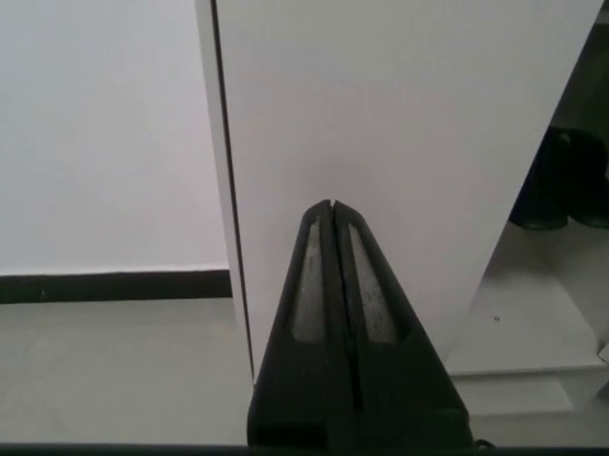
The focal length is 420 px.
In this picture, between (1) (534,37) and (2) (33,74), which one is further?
(2) (33,74)

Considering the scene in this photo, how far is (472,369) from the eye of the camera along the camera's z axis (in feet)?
1.66

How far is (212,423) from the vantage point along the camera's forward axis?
574 mm

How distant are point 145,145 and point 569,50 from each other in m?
0.48

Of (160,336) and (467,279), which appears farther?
(160,336)

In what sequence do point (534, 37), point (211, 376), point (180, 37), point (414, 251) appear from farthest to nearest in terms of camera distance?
point (211, 376)
point (180, 37)
point (414, 251)
point (534, 37)

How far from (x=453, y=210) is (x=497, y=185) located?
0.120 feet

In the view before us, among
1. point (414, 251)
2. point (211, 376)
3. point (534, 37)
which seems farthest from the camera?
point (211, 376)

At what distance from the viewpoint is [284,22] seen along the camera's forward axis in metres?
0.22

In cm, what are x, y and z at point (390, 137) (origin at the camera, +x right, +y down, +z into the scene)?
(5.6, -6.0, 27.7)

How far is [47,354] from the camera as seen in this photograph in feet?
2.12

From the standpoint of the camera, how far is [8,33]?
0.46m

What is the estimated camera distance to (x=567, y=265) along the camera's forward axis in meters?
0.60

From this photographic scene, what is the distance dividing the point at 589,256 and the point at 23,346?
2.795 ft

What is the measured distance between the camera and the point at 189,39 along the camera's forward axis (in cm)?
47.5

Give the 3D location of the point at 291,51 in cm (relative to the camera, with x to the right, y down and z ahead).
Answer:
(-0.8, -9.9, 23.3)

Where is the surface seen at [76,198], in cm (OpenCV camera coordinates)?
(-33.2, -4.3, 59.9)

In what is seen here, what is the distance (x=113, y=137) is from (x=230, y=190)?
13.56 inches

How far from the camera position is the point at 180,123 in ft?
1.77

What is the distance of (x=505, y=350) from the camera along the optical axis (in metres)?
0.53

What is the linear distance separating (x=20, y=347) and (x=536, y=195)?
762mm

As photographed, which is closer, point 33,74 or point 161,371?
point 33,74

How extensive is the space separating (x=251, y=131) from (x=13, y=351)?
0.64m
